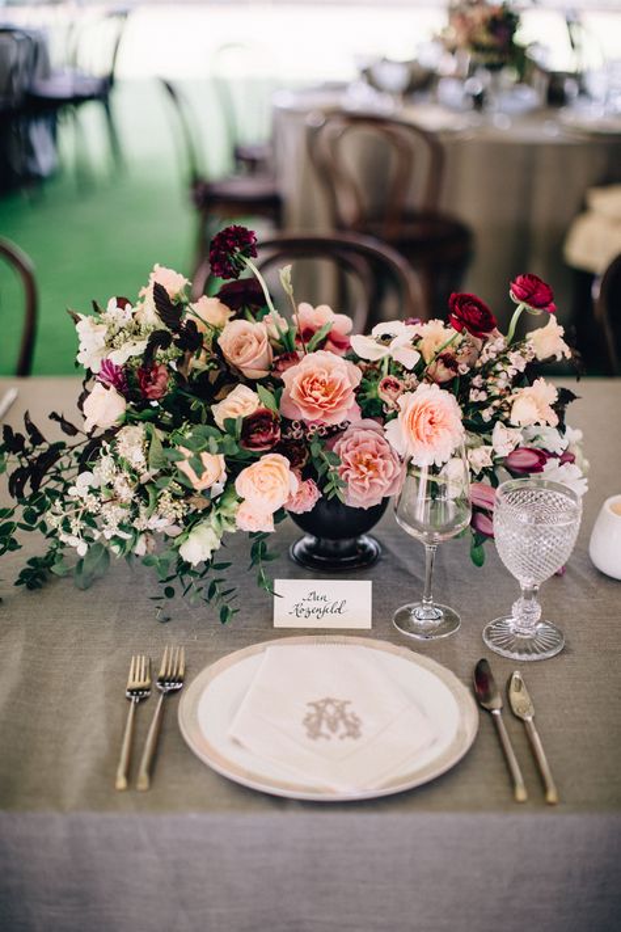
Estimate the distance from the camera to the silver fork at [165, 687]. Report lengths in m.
1.51 meters
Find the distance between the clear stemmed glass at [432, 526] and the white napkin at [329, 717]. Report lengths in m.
0.25 meters
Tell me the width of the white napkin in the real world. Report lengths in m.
0.18 meters
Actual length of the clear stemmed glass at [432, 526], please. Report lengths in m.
0.20 meters
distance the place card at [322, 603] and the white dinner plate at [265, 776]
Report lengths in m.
0.31 meters
